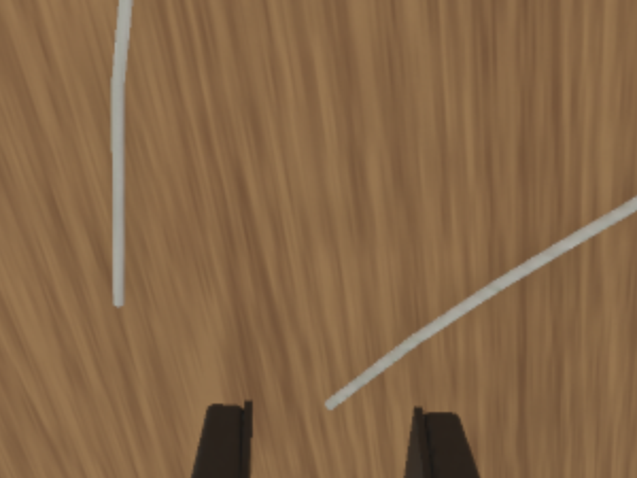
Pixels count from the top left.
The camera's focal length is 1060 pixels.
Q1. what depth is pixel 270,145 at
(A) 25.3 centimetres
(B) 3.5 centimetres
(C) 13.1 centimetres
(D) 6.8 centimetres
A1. (A)

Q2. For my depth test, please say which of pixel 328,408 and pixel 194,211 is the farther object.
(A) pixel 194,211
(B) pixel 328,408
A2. (B)

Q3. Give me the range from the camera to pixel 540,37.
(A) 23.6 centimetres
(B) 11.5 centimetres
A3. (A)

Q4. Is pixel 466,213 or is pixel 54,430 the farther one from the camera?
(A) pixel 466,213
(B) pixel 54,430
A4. (B)

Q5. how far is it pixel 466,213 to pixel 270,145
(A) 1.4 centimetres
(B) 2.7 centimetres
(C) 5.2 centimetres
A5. (C)

